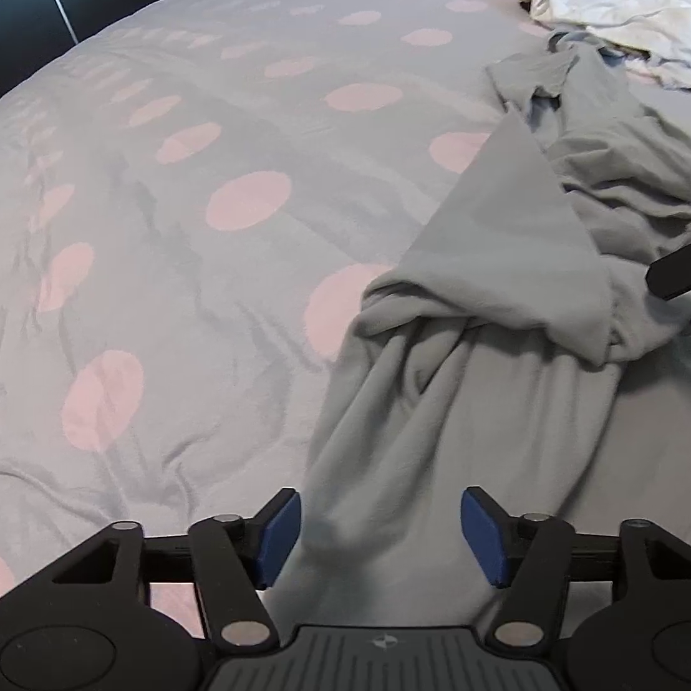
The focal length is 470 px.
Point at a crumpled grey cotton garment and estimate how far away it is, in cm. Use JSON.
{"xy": [512, 320], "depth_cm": 21.9}
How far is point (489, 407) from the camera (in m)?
0.23
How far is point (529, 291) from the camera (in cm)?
21.7
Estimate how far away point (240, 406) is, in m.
0.26
